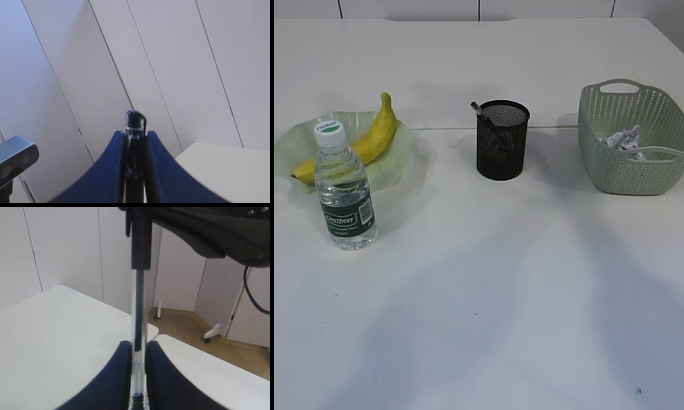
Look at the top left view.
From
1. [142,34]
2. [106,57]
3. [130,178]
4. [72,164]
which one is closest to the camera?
[130,178]

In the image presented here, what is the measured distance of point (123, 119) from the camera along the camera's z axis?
152.3cm

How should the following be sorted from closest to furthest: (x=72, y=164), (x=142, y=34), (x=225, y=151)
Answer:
(x=225, y=151) < (x=142, y=34) < (x=72, y=164)

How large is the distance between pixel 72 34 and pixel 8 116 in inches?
24.00

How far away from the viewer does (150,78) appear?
128.5 cm

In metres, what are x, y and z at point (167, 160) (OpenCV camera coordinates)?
(0.013, 0.027, 0.084)

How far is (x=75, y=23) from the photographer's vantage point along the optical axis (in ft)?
4.435

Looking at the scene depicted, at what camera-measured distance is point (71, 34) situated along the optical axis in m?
1.335

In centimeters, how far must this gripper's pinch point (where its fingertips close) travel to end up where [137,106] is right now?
140.1

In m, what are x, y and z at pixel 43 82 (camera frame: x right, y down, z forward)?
(-0.543, -0.063, 1.227)

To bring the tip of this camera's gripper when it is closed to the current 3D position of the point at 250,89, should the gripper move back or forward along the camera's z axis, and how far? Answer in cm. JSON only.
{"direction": "forward", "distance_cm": 74.4}

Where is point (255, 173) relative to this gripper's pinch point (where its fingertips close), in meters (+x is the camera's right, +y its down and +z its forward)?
(0.462, 0.283, 0.684)

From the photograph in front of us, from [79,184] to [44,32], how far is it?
1.352 meters

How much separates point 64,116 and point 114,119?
35.1 centimetres

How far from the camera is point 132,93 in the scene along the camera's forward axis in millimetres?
1502

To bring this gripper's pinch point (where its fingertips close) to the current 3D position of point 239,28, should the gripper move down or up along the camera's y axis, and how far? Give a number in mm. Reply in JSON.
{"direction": "up", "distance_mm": 273}

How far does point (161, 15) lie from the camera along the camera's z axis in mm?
1043

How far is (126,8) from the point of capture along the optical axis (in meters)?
1.196

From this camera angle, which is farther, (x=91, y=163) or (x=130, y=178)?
(x=91, y=163)

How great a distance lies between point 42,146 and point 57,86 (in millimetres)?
362

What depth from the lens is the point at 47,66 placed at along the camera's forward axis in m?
1.244

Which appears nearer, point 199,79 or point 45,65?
point 199,79

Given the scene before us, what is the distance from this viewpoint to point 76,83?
1.352 m

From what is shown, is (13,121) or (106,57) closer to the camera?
(13,121)

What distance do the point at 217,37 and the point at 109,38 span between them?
0.775 meters

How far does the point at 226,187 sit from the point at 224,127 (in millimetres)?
324

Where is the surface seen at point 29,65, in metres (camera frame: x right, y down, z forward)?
(-0.605, -0.159, 1.184)
